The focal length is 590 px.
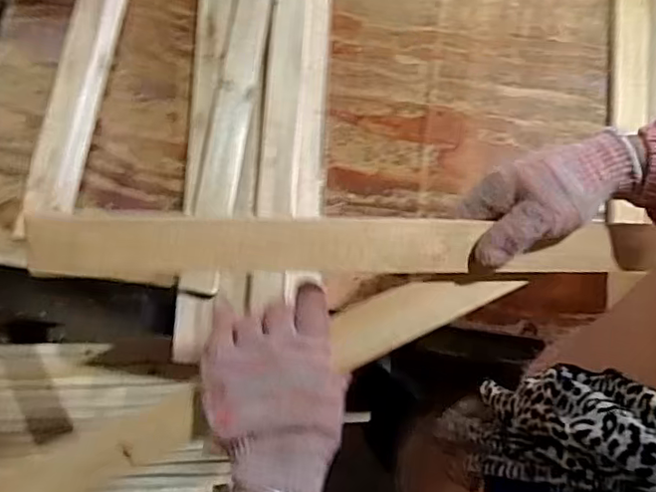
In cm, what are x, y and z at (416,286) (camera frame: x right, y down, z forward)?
(7.0, 3.2, 45.8)

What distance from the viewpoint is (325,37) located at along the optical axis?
0.718 meters

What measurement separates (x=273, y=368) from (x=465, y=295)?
0.164 meters

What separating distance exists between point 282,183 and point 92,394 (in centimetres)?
41.7

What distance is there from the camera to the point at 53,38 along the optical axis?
74.0 centimetres

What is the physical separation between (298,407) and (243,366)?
1.88 inches

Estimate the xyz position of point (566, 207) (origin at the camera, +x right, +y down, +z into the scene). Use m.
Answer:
(0.174, -0.028, 0.421)

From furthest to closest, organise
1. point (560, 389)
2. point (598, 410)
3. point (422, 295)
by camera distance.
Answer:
point (422, 295) → point (560, 389) → point (598, 410)

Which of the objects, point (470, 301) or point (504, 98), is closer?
point (470, 301)

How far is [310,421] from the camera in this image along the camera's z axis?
15.95 inches

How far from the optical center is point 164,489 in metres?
0.781

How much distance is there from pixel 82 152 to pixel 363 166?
1.083 ft

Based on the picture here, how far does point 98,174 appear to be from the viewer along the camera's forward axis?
2.306ft

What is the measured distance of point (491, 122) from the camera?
689 mm

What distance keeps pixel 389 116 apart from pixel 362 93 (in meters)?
0.043

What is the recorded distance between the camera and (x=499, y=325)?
2.120ft

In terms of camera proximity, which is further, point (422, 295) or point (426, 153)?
point (426, 153)

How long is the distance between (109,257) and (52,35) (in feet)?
1.569

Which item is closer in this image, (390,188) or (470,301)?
(470,301)

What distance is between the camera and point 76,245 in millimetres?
389

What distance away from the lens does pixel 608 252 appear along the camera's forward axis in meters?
0.460

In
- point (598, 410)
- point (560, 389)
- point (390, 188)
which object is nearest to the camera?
point (598, 410)

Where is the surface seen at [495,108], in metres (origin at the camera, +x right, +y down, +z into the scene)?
(0.200, -0.165, 0.694)
